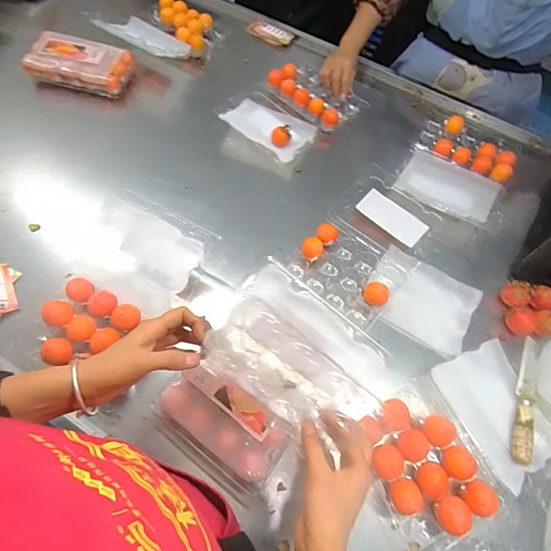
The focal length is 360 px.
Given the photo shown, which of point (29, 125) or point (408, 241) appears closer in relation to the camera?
point (408, 241)

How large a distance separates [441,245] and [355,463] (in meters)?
0.493

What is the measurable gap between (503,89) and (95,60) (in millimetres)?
966

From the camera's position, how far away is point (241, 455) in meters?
0.493

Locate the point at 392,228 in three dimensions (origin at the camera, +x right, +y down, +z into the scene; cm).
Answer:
(23.3, -9.4, 72.7)

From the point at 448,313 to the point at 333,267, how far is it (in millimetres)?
221

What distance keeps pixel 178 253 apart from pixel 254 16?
0.830 meters

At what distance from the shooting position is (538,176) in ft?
2.847

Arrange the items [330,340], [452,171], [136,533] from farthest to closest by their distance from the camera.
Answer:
1. [452,171]
2. [330,340]
3. [136,533]

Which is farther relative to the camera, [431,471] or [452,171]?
[452,171]

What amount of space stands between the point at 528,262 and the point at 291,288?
0.499m

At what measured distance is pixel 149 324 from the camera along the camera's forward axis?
40.6 cm

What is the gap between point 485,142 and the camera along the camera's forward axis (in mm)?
853

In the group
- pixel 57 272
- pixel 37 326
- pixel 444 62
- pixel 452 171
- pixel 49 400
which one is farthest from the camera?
pixel 444 62

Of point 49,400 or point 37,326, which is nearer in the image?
point 49,400

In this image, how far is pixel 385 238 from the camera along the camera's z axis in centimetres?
72.3

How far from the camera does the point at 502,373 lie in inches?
23.53

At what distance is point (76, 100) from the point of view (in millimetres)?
850

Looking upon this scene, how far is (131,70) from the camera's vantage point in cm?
88.9

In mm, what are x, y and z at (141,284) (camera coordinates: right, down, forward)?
(-229, 16, 622)

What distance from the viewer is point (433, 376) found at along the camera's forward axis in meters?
0.570

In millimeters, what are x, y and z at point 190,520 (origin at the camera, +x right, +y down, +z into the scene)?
(-72, 209, 311)

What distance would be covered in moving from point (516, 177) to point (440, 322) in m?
0.462
